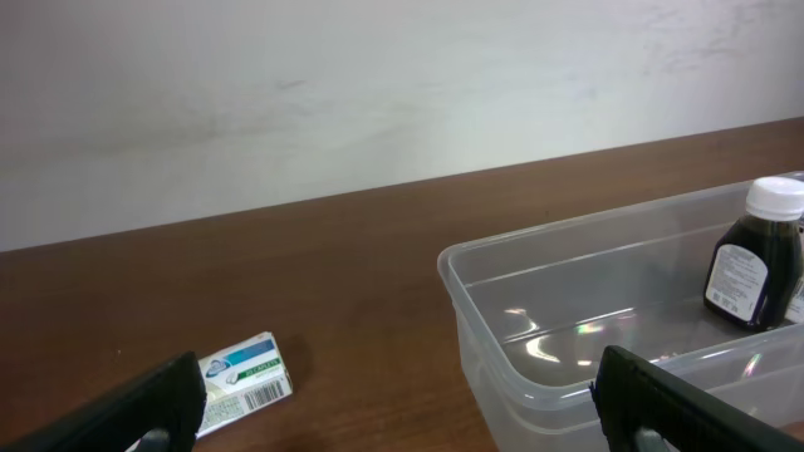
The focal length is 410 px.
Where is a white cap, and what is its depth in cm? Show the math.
Position in the image: (774, 202)
Edges: (775, 177), (775, 220)
Span in the image = 220 - 177 = 43 px
Actual span: about 3.0 cm
Depth = focal length * actual span / span in the image = 410 * 3.0 / 43 = 28.6 cm
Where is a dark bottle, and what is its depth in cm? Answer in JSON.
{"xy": [755, 268], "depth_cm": 28.6}
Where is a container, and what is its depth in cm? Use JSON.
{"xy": [573, 286], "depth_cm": 31.5}
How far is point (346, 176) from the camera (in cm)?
61.0
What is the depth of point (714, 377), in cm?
19.9
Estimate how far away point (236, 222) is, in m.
0.575
